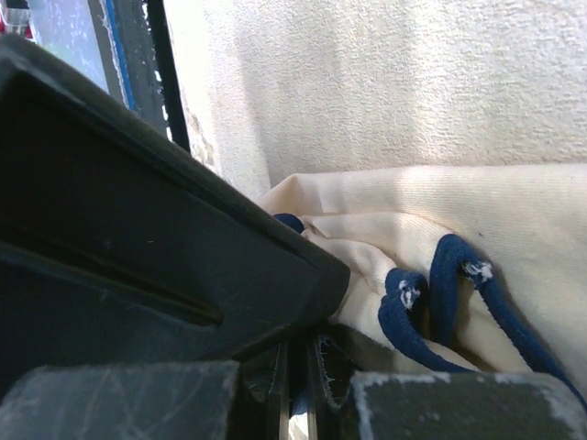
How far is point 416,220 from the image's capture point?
0.099 meters

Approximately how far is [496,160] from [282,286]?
5.3cm

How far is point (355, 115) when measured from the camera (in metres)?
0.109

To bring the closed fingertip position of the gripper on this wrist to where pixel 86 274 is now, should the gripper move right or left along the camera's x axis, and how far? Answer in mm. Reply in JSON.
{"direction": "left", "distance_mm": 37}

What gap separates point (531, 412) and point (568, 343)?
0.188ft

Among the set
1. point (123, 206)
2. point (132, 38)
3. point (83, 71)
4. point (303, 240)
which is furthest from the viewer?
point (83, 71)

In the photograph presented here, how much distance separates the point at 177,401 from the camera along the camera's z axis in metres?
0.031

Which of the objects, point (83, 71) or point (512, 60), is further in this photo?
point (83, 71)

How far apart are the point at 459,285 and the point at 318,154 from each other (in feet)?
0.197

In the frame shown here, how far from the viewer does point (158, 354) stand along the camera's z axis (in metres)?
0.076

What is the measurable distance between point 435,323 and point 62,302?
77 mm

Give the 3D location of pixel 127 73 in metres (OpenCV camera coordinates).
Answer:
(-0.111, -0.098, 0.270)

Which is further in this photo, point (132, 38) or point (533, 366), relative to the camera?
point (132, 38)

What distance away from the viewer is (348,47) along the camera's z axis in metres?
0.105

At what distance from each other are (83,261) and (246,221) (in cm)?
3.0

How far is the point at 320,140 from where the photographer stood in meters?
0.125

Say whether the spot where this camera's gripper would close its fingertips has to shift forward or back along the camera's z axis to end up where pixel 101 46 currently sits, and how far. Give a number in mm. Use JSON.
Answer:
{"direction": "forward", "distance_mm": 150}

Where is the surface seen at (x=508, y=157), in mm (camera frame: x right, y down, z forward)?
(42, -12, 77)

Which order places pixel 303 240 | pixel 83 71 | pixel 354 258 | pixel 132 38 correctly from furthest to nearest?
1. pixel 83 71
2. pixel 132 38
3. pixel 354 258
4. pixel 303 240

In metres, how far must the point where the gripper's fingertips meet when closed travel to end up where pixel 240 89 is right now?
0.094

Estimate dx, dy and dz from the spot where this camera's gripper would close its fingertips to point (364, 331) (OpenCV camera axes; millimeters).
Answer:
(18, -6, -34)

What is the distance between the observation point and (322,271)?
0.312ft

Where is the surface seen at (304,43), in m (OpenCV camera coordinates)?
(0.003, -0.053, 0.120)

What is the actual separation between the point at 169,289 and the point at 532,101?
2.97 inches

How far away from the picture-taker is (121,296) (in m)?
0.070

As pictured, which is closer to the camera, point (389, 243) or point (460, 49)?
point (460, 49)

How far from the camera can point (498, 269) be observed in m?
0.083
